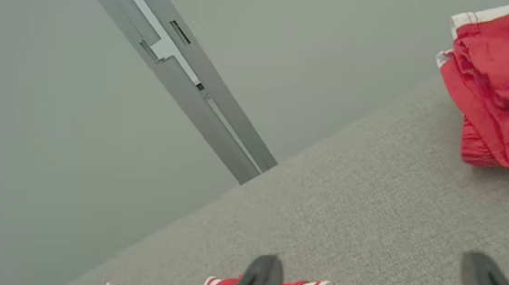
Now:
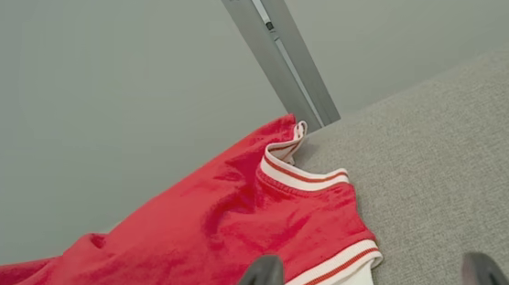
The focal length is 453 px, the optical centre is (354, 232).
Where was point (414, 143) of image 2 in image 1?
[323, 193]
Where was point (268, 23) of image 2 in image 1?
[198, 84]
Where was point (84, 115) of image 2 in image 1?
[18, 185]
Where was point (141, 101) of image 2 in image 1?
[76, 167]
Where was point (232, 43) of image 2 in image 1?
[164, 104]
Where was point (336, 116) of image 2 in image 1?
[274, 165]
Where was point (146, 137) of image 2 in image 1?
[84, 202]
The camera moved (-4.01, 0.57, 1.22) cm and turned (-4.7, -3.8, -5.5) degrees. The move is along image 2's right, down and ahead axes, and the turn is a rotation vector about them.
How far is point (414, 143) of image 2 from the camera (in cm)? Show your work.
Match in image 1: (323, 193)
Lens distortion: small
Corrected for the turn = (323, 193) rotated by (4.7, 3.8, 5.5) degrees = (359, 154)
Disparity in x = 359 − 414 = -55 px
Pixels from centre = 359 − 354 = 5 px
Depth = (focal length × move right − pixels from centre × move ahead) ÷ disparity = (453 × (-4.01) − 5 × 1.22) ÷ (-55) = (-1816.53 − 6.1) ÷ (-55) = -1822.63 ÷ (-55) = 33.1 cm
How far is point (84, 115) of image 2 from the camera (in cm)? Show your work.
Match in image 1: (18, 185)
Lens distortion: too large to triangulate
Estimated depth ≈ 69.8 cm
